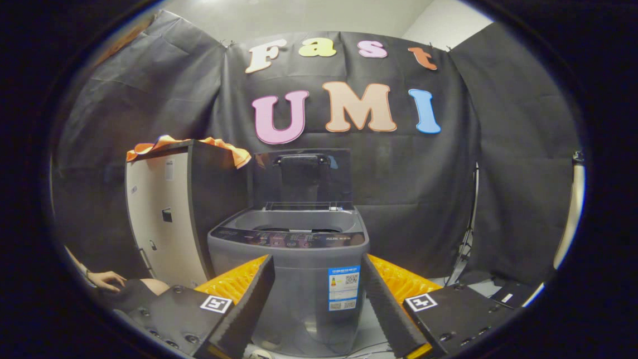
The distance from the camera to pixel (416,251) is 77.4 centimetres.
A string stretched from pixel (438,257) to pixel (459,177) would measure 52.4 centimetres.
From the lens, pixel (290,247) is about 33.1 centimetres away.
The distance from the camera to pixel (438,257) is 78.4 centimetres.
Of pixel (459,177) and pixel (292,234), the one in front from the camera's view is pixel (292,234).
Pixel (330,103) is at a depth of 75.8 centimetres.
